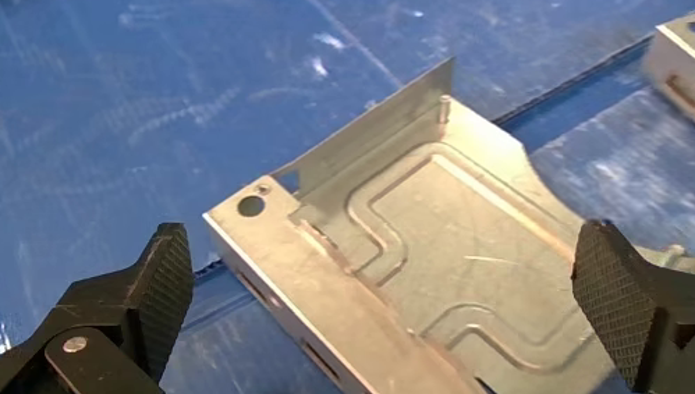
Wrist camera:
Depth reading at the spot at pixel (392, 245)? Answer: approx. 197 mm
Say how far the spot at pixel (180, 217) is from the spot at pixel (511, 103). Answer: approx. 137 mm
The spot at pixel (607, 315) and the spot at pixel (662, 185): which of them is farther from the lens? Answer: the spot at pixel (662, 185)
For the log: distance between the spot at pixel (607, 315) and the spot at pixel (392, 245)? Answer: approx. 77 mm
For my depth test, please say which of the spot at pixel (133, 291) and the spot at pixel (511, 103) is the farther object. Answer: the spot at pixel (511, 103)
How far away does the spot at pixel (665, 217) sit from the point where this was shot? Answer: approx. 205 mm
